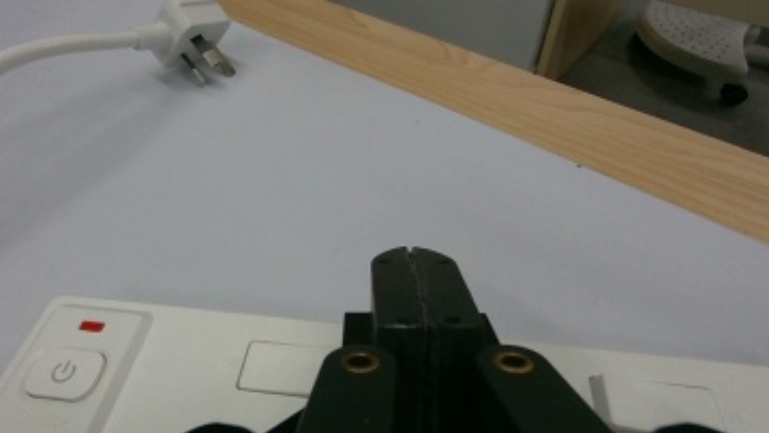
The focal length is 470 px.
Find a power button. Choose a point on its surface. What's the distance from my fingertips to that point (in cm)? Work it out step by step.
Where the fingertips would meet: pixel (406, 284), depth ≈ 11.2 cm
Power button: pixel (65, 369), depth ≈ 11.7 cm
Forward = object depth - fingertip depth = 11.7 - 11.2 = 0.5 cm
Right of the fingertips ≈ -8.6 cm
Down from the fingertips ≈ 2.2 cm
Distance = √(forward² + right² + down²) = √(0.5² + (-8.6)² + 2.2²) = 8.9 cm
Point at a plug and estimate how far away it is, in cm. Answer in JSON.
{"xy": [185, 48], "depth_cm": 23.9}
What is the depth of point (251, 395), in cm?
11.4
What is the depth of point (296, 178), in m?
0.20
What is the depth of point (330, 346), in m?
0.12
